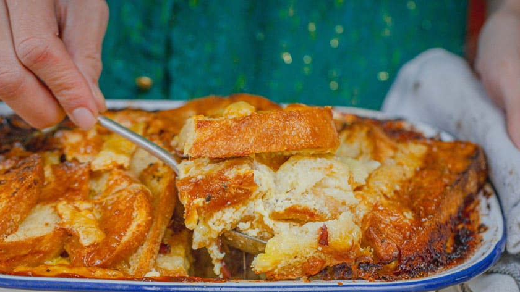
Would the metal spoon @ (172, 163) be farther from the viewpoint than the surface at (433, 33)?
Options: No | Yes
No
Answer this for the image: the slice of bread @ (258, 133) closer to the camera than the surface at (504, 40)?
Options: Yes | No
Yes
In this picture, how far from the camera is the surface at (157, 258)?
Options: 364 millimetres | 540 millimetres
540 millimetres
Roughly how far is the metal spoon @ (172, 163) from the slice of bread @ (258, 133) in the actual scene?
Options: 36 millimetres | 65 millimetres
65 millimetres
